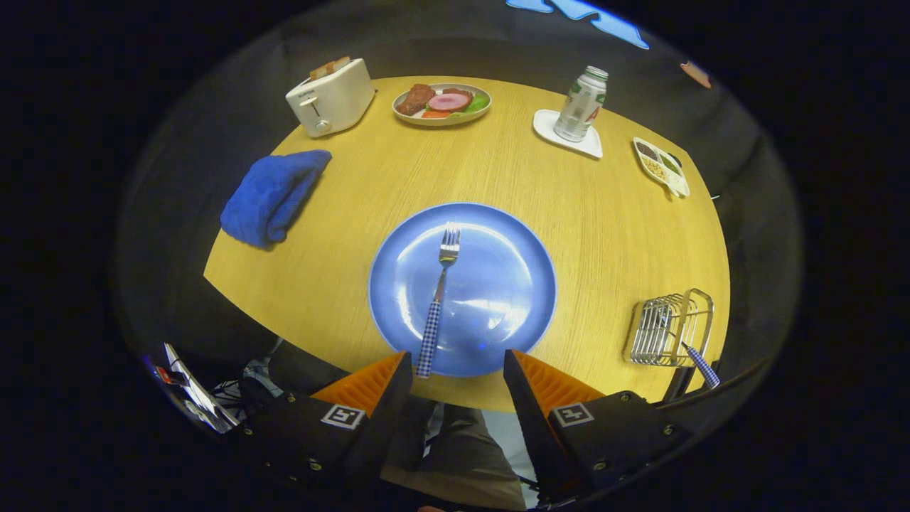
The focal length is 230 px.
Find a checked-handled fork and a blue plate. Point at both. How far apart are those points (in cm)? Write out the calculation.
Checked-handled fork: at (440, 299), depth ≈ 24.3 cm
Blue plate: at (511, 313), depth ≈ 25.0 cm
Difference across the image ≈ 8.1 cm
Depth difference = 25.0 − 24.3 = 0.7 cm
Straight-line distance = √(difference across the image² + depth difference²) = √(8.1² + 0.7²) = 8.1 cm
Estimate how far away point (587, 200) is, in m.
0.308
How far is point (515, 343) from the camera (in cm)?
23.2
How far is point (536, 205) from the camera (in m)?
0.306
